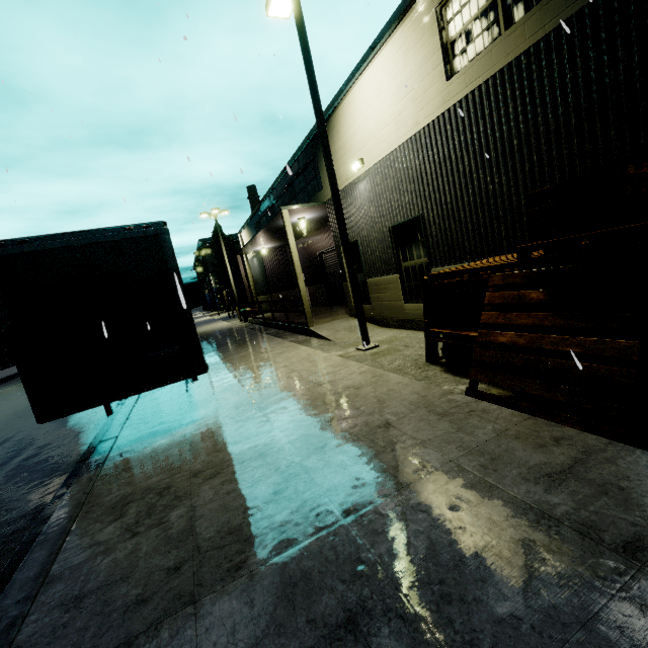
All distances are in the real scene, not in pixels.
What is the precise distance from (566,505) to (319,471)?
223 cm

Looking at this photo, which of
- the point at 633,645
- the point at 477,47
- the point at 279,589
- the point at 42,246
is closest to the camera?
the point at 633,645

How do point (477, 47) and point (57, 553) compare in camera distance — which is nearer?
point (57, 553)

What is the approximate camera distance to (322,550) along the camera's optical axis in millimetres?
2555

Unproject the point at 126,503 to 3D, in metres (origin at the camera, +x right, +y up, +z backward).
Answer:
(-2.34, -2.13, -3.83)

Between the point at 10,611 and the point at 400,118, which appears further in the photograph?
the point at 400,118

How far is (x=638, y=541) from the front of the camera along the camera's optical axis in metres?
2.08

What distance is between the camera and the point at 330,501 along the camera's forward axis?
308cm

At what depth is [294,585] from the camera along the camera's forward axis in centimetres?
231

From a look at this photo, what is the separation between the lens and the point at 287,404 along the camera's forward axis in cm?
586

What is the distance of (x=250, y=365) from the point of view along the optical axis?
32.1 feet

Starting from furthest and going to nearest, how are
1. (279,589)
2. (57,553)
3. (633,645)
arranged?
(57,553), (279,589), (633,645)

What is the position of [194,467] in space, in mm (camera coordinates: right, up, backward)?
(-1726, -1916, -4332)

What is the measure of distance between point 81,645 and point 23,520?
133 inches

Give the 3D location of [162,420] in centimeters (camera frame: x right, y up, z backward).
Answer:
(-325, -194, -652)

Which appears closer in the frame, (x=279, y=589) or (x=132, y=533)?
(x=279, y=589)

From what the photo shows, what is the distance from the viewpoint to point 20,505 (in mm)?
4910

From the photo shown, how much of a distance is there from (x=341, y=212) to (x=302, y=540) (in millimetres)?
7991

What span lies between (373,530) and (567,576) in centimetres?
128

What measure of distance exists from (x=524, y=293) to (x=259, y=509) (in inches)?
167

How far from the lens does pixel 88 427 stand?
8.07m

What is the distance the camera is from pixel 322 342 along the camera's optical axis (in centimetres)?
1188

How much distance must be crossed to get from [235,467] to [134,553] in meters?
1.31
